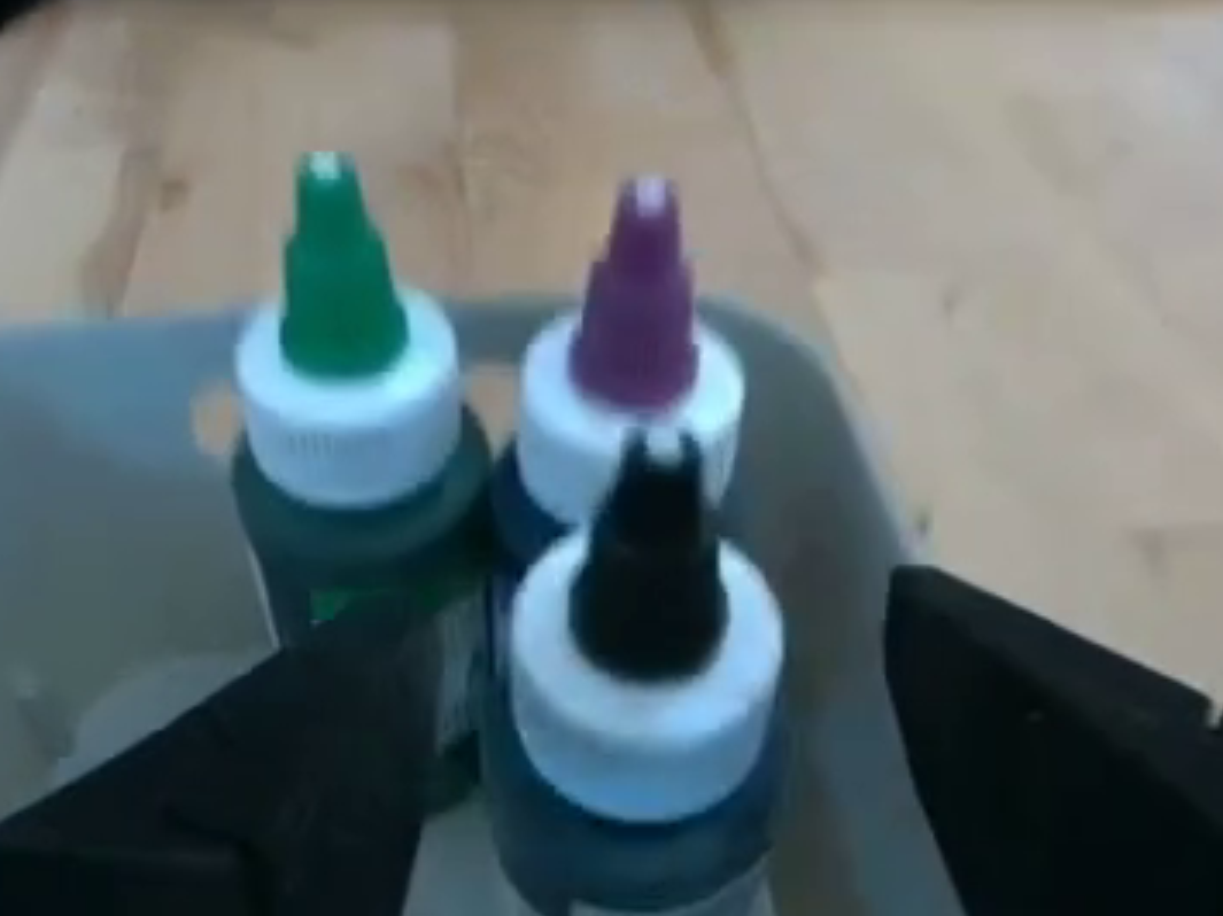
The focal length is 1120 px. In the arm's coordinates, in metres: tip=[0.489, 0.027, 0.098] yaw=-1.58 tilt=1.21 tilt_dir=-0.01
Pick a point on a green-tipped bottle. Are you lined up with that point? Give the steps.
Green-tipped bottle: at (360, 463)
Where the gripper would land if lowered vertically: (668, 606)
Error right in the image: about -0.034 m
Error up in the image: about 0.026 m
Image right, in the arm's axes = (cos(yaw), sin(yaw)) = (cos(-1.58), sin(-1.58)) = (-0.009, -1.000)
Image up, in the arm's axes = (-sin(yaw), cos(yaw)) = (1.000, -0.009)
Move = error right * image right + error up * image up = -0.034 * (-0.009, -1.000) + 0.026 * (1.000, -0.009) = (0.026, 0.034) m
Goal = tip + move = (0.489, 0.027) + (0.026, 0.034) = (0.515, 0.061) m
Length of the move = sqrt(0.026^2 + 0.034^2) = 0.043 m
Lined up (within 0.02 m)? 0.043 >= 0.02, so no
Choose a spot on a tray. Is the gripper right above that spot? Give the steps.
Tray: at (67, 604)
Where the gripper would land if lowered vertically: (668, 606)
Error right in the image: about -0.095 m
Error up in the image: about 0.053 m
Image right, in the arm's axes = (cos(yaw), sin(yaw)) = (cos(-1.58), sin(-1.58)) = (-0.009, -1.000)
Image up, in the arm's axes = (-sin(yaw), cos(yaw)) = (1.000, -0.009)
Move = error right * image right + error up * image up = -0.095 * (-0.009, -1.000) + 0.053 * (1.000, -0.009) = (0.054, 0.095) m
Goal = tip + move = (0.489, 0.027) + (0.054, 0.095) = (0.543, 0.122) m
Length of the move = sqrt(0.054^2 + 0.095^2) = 0.109 m
Lined up (within 0.02 m)? 0.109 >= 0.02, so no
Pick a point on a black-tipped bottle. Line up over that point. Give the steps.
Black-tipped bottle: at (628, 728)
Where the gripper would land if lowered vertically: (668, 606)
Error right in the image: about -0.005 m
Error up in the image: about -0.012 m
Image right, in the arm's axes = (cos(yaw), sin(yaw)) = (cos(-1.58), sin(-1.58)) = (-0.009, -1.000)
Image up, in the arm's axes = (-sin(yaw), cos(yaw)) = (1.000, -0.009)
Move = error right * image right + error up * image up = -0.005 * (-0.009, -1.000) + (-0.012) * (1.000, -0.009) = (-0.012, 0.005) m
Goal = tip + move = (0.489, 0.027) + (-0.012, 0.005) = (0.477, 0.032) m
Length of the move = sqrt((-0.012)^2 + 0.005^2) = 0.013 m
Lined up to begin with (within 0.02 m)? 0.013 < 0.02, so yes
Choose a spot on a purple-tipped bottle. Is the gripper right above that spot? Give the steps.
Purple-tipped bottle: at (635, 373)
Where the gripper would land if lowered vertically: (668, 606)
Error right in the image: about -0.002 m
Error up in the image: about 0.028 m
Image right, in the arm's axes = (cos(yaw), sin(yaw)) = (cos(-1.58), sin(-1.58)) = (-0.009, -1.000)
Image up, in the arm's axes = (-sin(yaw), cos(yaw)) = (1.000, -0.009)
Move = error right * image right + error up * image up = -0.002 * (-0.009, -1.000) + 0.028 * (1.000, -0.009) = (0.028, 0.002) m
Goal = tip + move = (0.489, 0.027) + (0.028, 0.002) = (0.517, 0.029) m
Length of the move = sqrt(0.028^2 + 0.002^2) = 0.028 m
Lined up (within 0.02 m)? 0.028 >= 0.02, so no
